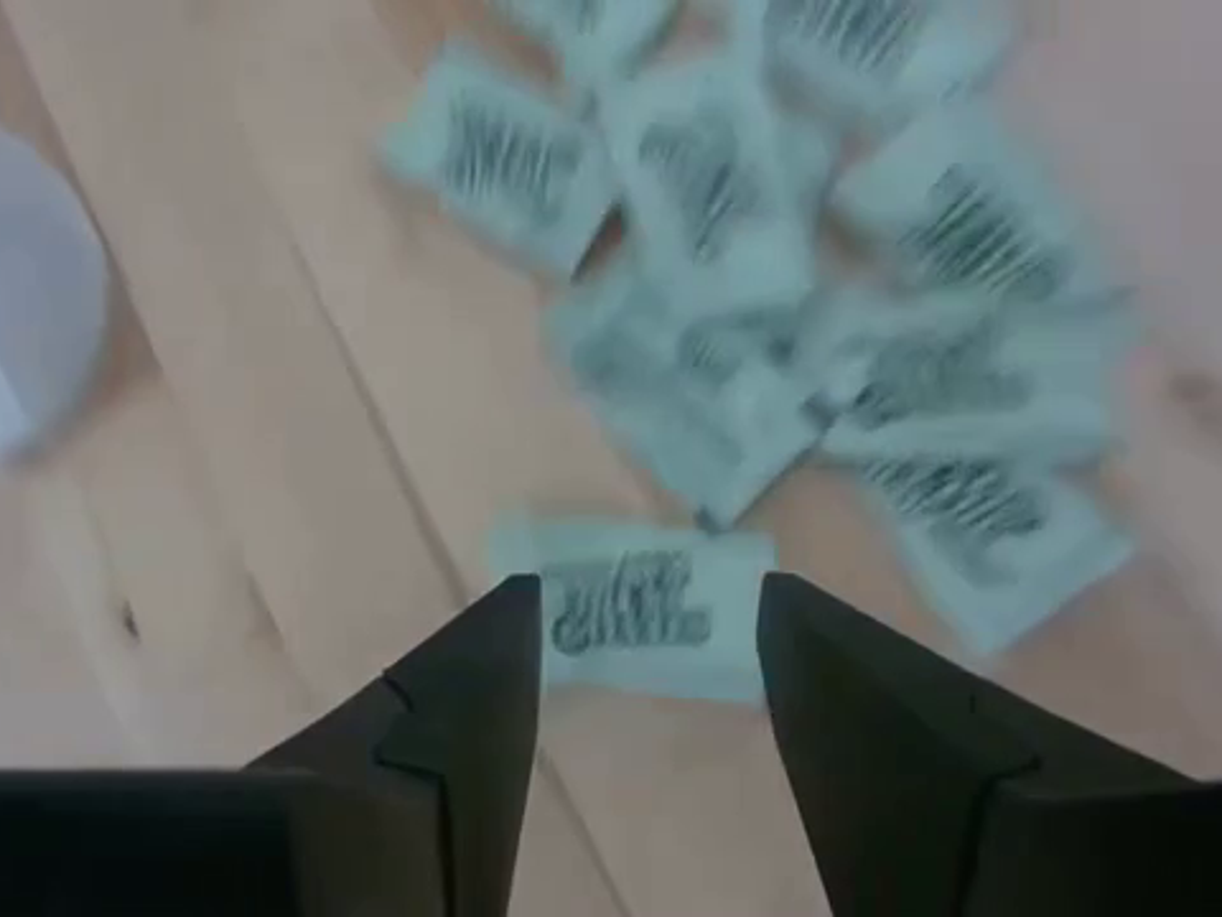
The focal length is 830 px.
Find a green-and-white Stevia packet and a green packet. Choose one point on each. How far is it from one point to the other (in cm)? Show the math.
Green-and-white Stevia packet: at (1009, 538), depth ≈ 15.9 cm
Green packet: at (487, 149), depth ≈ 19.0 cm
Gap across the image ≈ 13.5 cm
Depth gap = 19.0 - 15.9 = 3.1 cm
Straight-line distance = sqrt(gap across the image^2 + depth gap^2) = sqrt(13.5^2 + 3.1^2) = 13.9 cm
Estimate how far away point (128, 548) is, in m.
0.199
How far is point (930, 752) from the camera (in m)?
0.065
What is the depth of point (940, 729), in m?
0.065
